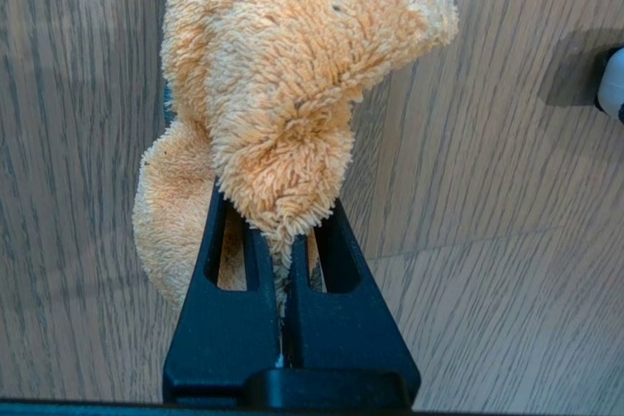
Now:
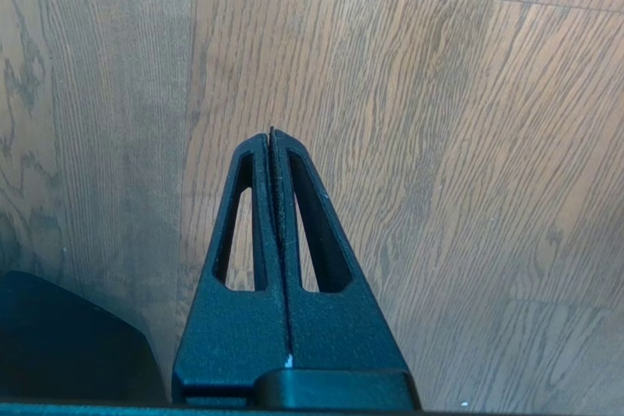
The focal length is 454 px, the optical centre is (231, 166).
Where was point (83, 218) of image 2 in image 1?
out of view
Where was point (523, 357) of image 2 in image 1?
out of view
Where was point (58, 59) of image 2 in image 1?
out of view
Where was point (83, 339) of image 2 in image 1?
out of view
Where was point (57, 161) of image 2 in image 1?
out of view
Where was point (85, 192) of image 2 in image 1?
out of view
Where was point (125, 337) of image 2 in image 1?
out of view
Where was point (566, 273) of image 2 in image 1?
out of view
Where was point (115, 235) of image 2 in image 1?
out of view
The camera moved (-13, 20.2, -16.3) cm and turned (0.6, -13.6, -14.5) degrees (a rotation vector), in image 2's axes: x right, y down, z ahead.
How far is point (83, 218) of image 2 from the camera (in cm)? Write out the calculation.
Match in image 1: out of view, so can't triangulate
Estimated depth ≈ 49.0 cm
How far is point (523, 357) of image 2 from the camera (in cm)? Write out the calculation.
Match in image 1: out of view, so can't triangulate
Estimated depth ≈ 55.8 cm
